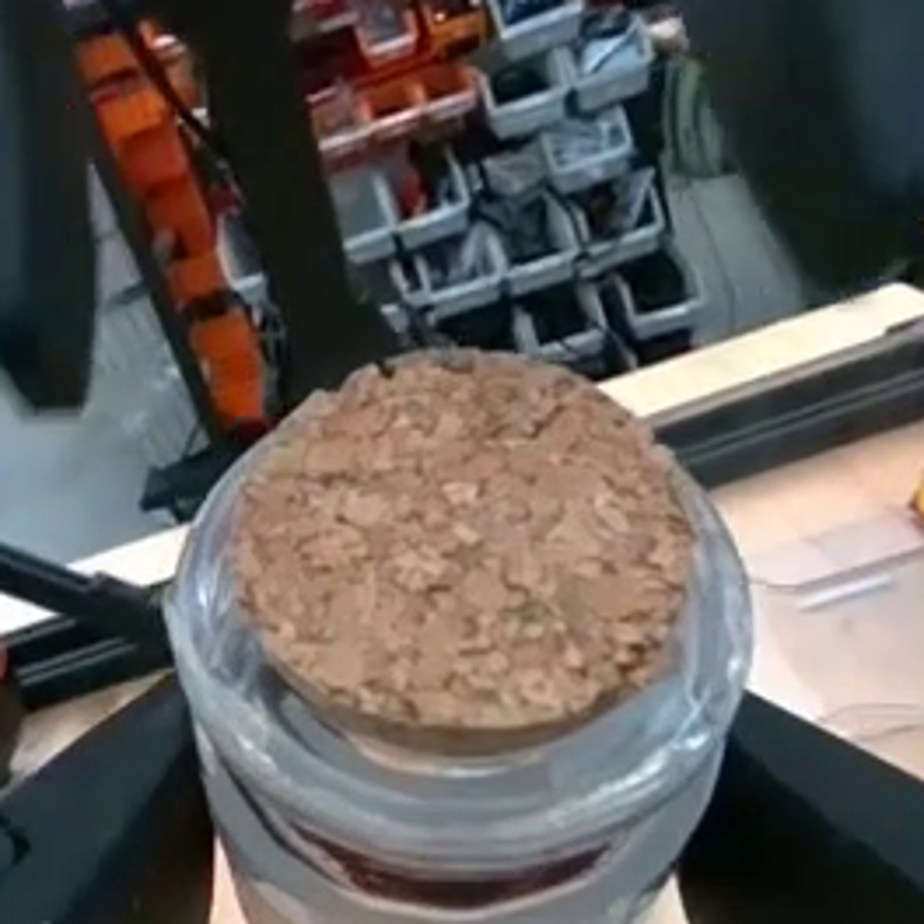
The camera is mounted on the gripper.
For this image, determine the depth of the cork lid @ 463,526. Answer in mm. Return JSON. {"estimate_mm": 74}
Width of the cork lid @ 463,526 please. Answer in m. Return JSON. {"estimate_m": 0.030}
